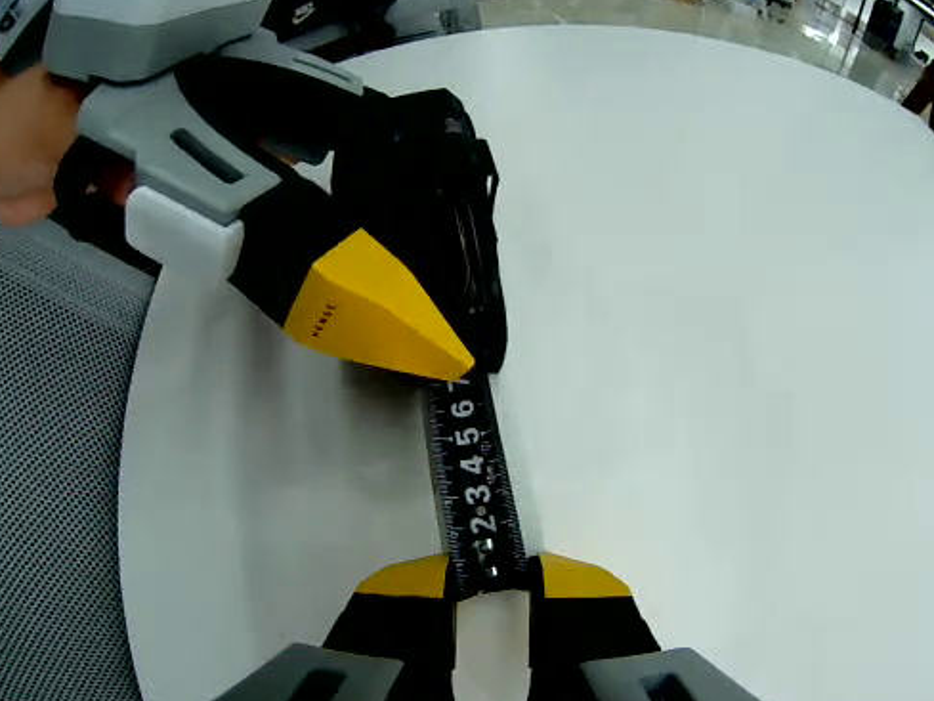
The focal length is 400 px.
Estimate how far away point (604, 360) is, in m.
0.154
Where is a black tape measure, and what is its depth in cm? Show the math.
Position in the image: (480, 526)
Edges: (435, 494), (508, 478)
Size in the image = √((508 - 435)² + (494 - 478)²) = 75 px
Real size ≈ 2.2 cm
Depth = focal length · real size / size in the image = 400 · 2.2 / 75 = 11.7 cm
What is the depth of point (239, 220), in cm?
8.0
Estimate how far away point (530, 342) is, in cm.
16.0
